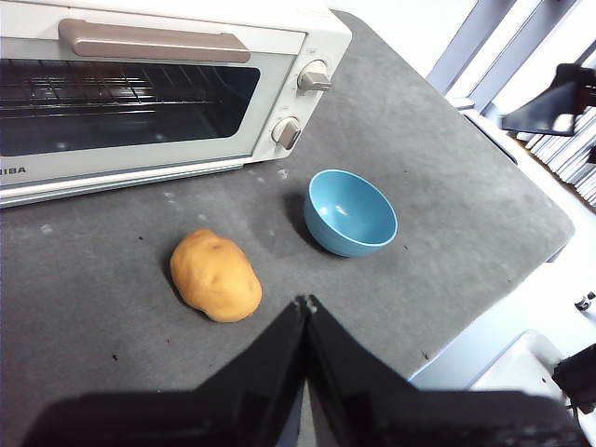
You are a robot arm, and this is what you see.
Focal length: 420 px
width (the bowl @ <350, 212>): 4.7 inches
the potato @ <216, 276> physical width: 2.6 inches
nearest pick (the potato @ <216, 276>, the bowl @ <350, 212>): the potato
